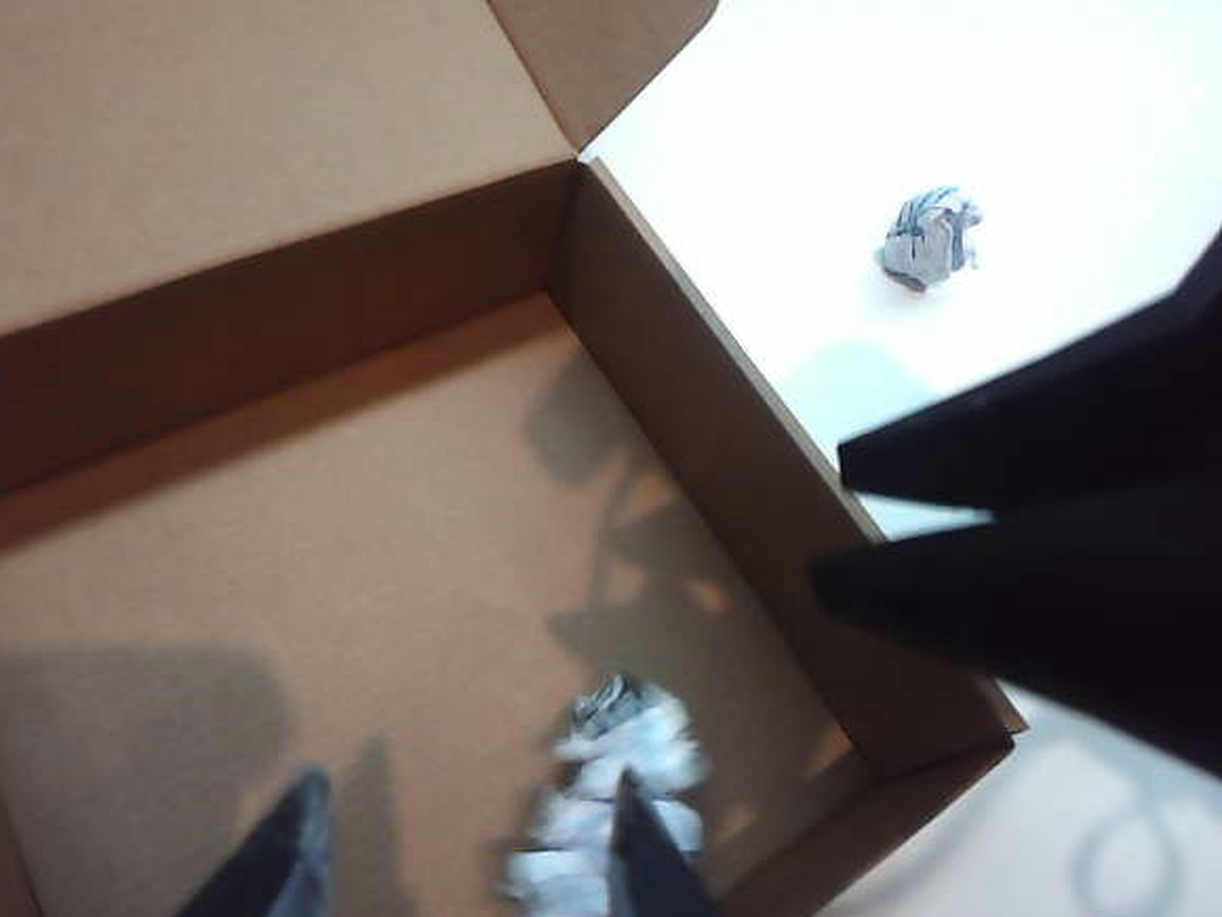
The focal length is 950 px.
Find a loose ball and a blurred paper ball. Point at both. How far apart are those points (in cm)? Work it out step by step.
Loose ball: at (928, 237), depth ≈ 34.4 cm
Blurred paper ball: at (590, 804), depth ≈ 24.1 cm
Offset in the image plane ≈ 20.4 cm
Depth offset = 34.4 − 24.1 = 10.3 cm
Straight-line distance = √(offset in the image plane² + depth offset²) = √(20.4² + 10.3²) = 22.9 cm
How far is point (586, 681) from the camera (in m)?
0.27
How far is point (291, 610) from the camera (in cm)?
25.8
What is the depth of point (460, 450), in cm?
29.0
